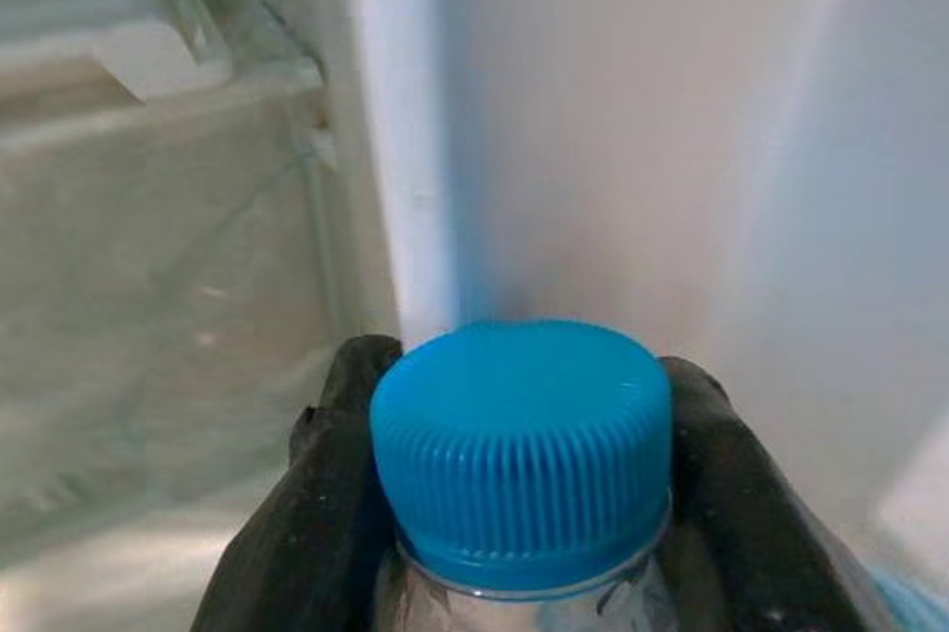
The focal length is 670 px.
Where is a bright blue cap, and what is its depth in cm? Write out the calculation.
Position in the image: (521, 431)
Edge pixels: (377, 464), (670, 448)
Apparent span = sqrt((670 - 377)^2 + (464 - 448)^2) = 293 px
True span: about 2.9 cm
Depth = focal length * true span / apparent span = 670 * 2.9 / 293 = 6.6 cm
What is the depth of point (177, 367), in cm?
31.1
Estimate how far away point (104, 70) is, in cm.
20.9
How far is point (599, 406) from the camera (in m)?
0.064
